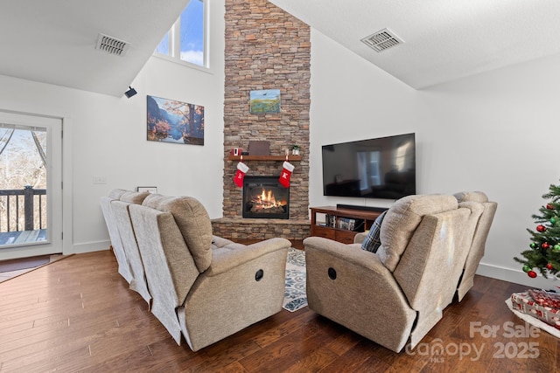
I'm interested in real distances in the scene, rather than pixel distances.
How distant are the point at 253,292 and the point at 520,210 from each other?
9.54 ft

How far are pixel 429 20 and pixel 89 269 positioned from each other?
4273 mm

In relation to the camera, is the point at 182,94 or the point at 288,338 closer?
the point at 288,338

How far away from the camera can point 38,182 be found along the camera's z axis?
11.9ft

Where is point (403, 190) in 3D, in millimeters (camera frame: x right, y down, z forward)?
(1676, 59, 3525)

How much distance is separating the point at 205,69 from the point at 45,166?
10.0 feet

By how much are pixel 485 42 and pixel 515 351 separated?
2463 millimetres

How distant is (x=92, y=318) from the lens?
199 cm

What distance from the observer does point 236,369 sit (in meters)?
1.45

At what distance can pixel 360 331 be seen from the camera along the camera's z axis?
1699 millimetres

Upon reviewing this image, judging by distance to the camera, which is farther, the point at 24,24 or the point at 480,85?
the point at 480,85

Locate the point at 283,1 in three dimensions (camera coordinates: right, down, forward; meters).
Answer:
(0.02, -1.47, 2.07)

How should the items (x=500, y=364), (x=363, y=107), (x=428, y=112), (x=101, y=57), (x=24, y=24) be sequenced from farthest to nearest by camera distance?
(x=363, y=107) → (x=428, y=112) → (x=101, y=57) → (x=24, y=24) → (x=500, y=364)

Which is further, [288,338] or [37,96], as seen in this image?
[37,96]

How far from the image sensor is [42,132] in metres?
3.63

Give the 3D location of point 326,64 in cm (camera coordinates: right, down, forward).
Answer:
(85, -223, 475)

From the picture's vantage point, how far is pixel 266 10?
5.11 m

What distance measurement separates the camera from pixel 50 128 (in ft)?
12.0

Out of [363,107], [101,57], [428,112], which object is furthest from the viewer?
[363,107]

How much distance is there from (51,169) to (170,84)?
2270 mm

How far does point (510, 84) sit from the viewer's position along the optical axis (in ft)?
9.17

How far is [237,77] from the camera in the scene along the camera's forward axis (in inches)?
206

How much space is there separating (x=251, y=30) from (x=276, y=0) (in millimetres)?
3552
